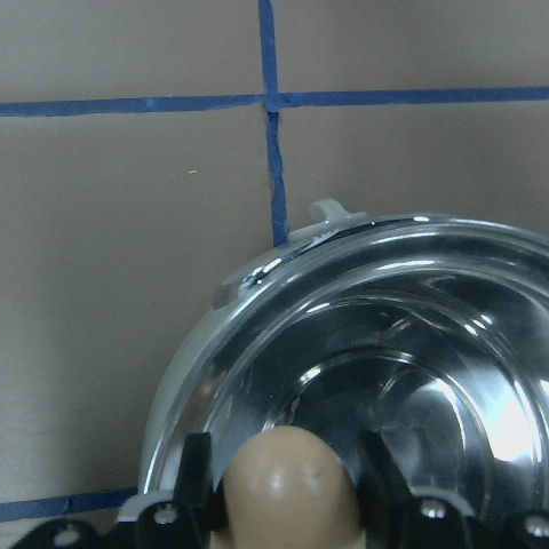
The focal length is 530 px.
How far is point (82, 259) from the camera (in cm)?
32.0
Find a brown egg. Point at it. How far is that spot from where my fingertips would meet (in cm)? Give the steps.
Where the fingertips would meet: at (282, 466), depth ≈ 16.0 cm
Brown egg: at (291, 485), depth ≈ 13.6 cm
Forward = object depth - fingertip depth = 13.6 - 16.0 = -2.4 cm
Right of the fingertips ≈ 0.1 cm
Down from the fingertips ≈ -0.4 cm
Total distance = √(forward² + right² + down²) = √((-2.4)² + 0.1² + (-0.4)²) = 2.4 cm
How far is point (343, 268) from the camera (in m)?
0.212
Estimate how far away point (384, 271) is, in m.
0.220
